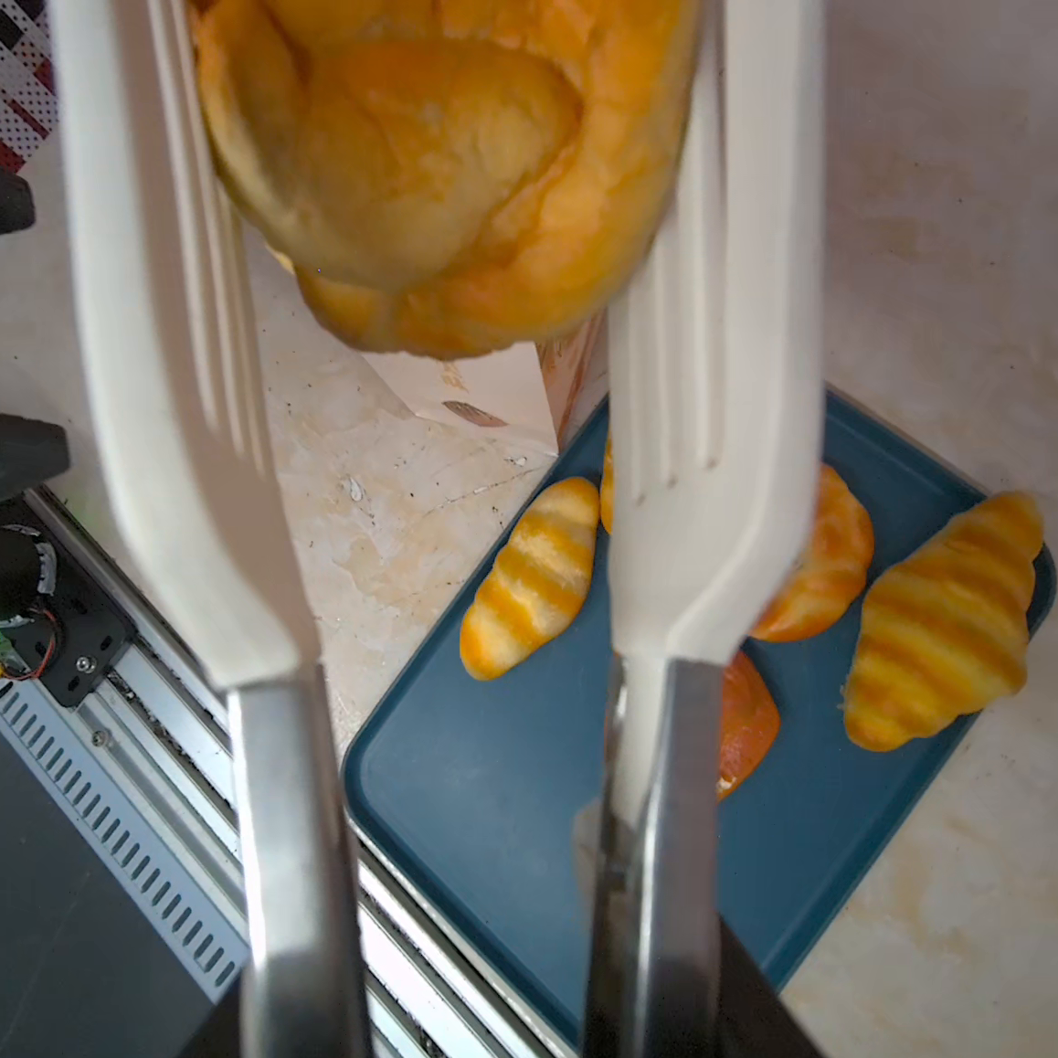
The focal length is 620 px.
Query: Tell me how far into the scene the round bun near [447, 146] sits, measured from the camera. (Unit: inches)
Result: 2.8 inches
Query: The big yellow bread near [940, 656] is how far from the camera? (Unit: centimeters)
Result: 31.3 centimeters
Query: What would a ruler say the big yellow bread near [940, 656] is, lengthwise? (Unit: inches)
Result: 4.4 inches
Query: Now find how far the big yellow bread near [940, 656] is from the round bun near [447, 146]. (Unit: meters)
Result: 0.352 meters
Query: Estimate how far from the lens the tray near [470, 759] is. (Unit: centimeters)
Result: 38.9 centimeters
